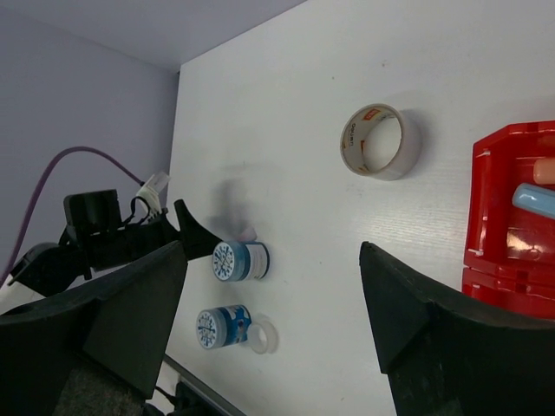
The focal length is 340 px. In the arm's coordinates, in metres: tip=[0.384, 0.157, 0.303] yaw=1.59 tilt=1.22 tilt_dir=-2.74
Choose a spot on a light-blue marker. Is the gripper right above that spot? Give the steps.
Light-blue marker: at (536, 199)
Spot straight below the gripper: (465, 259)
Offset right in the picture ≈ 0.056 m
Offset up in the picture ≈ 0.051 m
Picture right, in the arm's axes = (cos(yaw), sin(yaw)) = (cos(1.59), sin(1.59)) = (-0.019, 1.000)
Picture up, in the arm's axes = (-sin(yaw), cos(yaw)) = (-1.000, -0.019)
Move = offset right · picture right + offset up · picture up = 0.056 · (-0.019, 1.000) + 0.051 · (-1.000, -0.019) = (-0.052, 0.055) m
Goal = tip + move = (0.384, 0.157) + (-0.052, 0.055) = (0.332, 0.212) m
Distance to move = √((-0.052)² + 0.055²) = 0.076 m
Lined up (within 0.02 m)? 0.076 ≥ 0.02, so no
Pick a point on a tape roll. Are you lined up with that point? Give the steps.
Tape roll: at (357, 130)
Spot straight below the gripper: (465, 259)
Offset right in the picture ≈ -0.117 m
Offset up in the picture ≈ 0.163 m
Picture right, in the arm's axes = (cos(yaw), sin(yaw)) = (cos(1.59), sin(1.59)) = (-0.019, 1.000)
Picture up, in the arm's axes = (-sin(yaw), cos(yaw)) = (-1.000, -0.019)
Move = offset right · picture right + offset up · picture up = -0.117 · (-0.019, 1.000) + 0.163 · (-1.000, -0.019) = (-0.161, -0.120) m
Goal = tip + move = (0.384, 0.157) + (-0.161, -0.120) = (0.223, 0.037) m
Distance to move = √((-0.161)² + (-0.120)²) = 0.201 m
Lined up (within 0.02 m)? 0.201 ≥ 0.02, so no
